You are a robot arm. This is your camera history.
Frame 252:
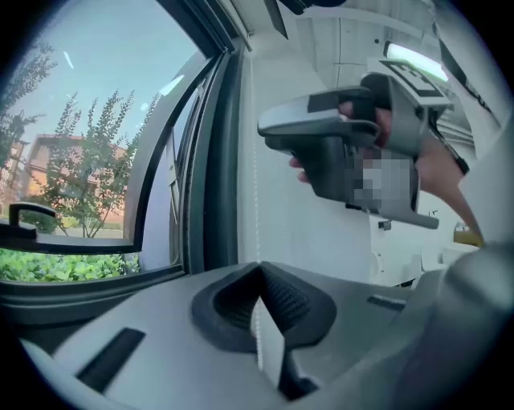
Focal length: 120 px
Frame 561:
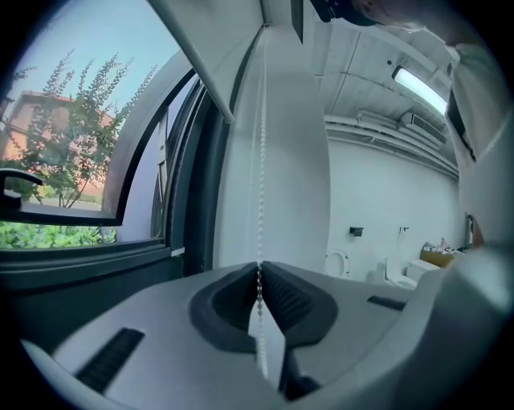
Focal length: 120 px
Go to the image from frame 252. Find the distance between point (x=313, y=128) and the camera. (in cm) 8.3
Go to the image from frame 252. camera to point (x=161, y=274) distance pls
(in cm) 12.3
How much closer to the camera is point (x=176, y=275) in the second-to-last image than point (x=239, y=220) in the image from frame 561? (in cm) 10.3
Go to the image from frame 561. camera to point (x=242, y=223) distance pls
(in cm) 23.7
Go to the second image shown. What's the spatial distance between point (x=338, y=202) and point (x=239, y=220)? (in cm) 188.1
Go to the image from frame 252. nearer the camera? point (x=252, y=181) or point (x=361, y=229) point (x=361, y=229)
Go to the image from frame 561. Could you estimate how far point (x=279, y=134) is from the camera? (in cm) 24.1
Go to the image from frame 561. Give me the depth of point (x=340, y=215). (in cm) 160.9
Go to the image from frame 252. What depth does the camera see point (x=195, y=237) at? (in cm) 17.0
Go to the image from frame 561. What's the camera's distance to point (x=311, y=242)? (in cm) 20.7
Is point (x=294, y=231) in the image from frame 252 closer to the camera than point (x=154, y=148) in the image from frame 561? Yes
